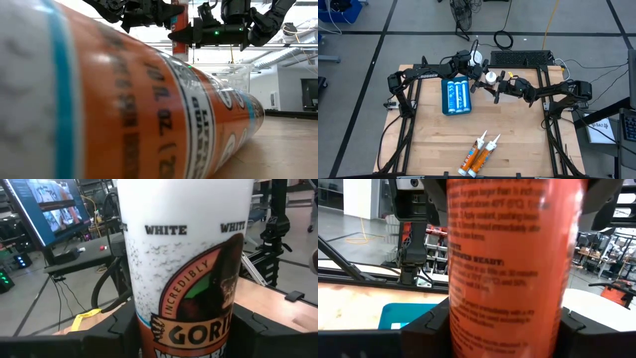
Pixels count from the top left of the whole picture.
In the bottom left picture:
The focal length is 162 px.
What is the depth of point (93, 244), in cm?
118.1
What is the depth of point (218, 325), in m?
0.07
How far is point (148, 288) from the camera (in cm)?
6.1
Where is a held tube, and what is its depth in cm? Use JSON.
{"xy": [186, 264], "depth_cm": 5.3}
